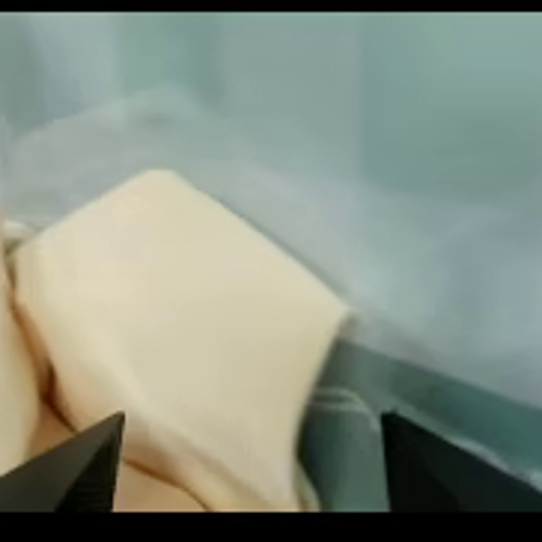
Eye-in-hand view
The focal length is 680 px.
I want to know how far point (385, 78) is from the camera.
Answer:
approximately 5.7 inches
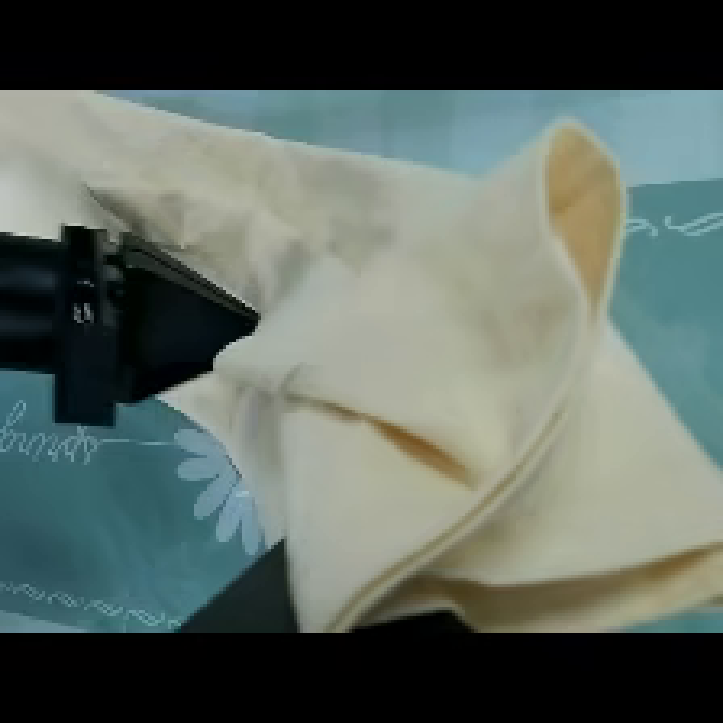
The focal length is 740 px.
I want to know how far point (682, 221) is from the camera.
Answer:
approximately 13.0 inches
